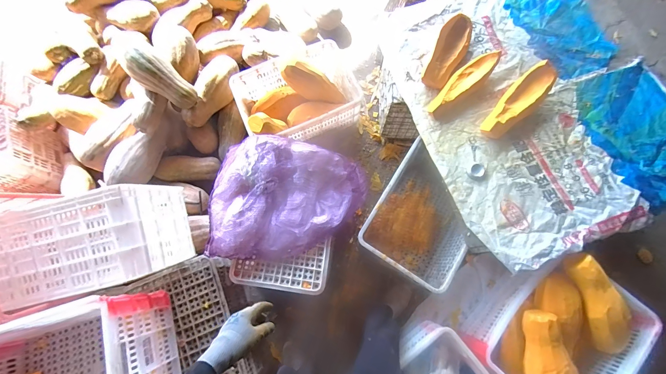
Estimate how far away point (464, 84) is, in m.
1.02
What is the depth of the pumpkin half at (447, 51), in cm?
107.2
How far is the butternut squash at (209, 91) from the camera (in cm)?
131.4
